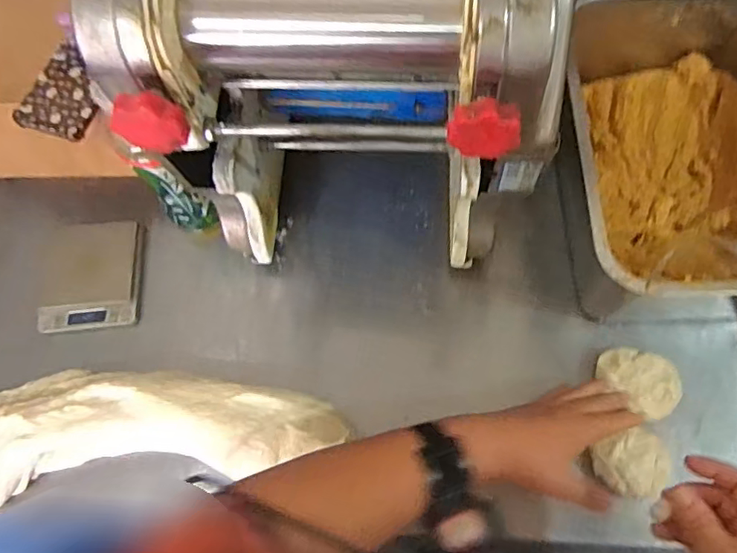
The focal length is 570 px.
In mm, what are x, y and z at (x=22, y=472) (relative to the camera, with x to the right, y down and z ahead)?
(-327, 188, 568)

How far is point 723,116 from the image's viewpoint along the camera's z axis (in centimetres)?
63.2

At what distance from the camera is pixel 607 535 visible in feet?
1.769

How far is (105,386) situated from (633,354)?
0.529 m

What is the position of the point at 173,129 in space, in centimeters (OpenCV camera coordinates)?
(-11.8, -9.0, 36.5)

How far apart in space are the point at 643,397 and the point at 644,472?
73 mm

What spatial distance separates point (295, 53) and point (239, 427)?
13.11 inches

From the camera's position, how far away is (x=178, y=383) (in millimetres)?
586

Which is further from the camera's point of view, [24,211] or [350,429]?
[24,211]

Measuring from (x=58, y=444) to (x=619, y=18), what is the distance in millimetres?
759

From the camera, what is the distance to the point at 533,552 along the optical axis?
1263mm

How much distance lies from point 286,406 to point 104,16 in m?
0.349

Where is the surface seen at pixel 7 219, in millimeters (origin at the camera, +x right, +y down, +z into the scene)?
(-405, -63, 682)

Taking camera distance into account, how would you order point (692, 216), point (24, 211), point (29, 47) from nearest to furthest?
point (692, 216), point (24, 211), point (29, 47)

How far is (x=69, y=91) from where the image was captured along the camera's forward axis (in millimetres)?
658

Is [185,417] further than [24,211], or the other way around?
[24,211]

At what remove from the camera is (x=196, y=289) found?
67.1cm

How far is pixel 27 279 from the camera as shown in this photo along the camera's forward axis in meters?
0.678

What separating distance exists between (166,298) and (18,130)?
233 mm

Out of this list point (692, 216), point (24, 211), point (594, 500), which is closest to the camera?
point (594, 500)

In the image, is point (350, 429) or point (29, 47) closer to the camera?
point (350, 429)

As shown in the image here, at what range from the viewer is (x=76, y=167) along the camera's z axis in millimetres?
649

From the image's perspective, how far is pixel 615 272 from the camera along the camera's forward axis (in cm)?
47.4
